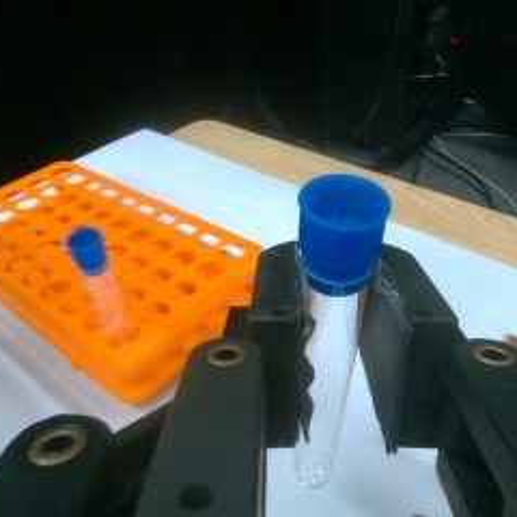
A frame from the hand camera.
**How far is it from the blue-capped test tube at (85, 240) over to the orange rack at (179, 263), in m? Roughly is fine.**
0.10 metres

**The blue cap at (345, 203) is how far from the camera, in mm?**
73 millimetres

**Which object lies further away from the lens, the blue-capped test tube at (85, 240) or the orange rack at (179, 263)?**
the orange rack

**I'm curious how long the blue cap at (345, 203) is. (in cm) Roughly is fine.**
2 centimetres

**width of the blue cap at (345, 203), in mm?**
13 millimetres

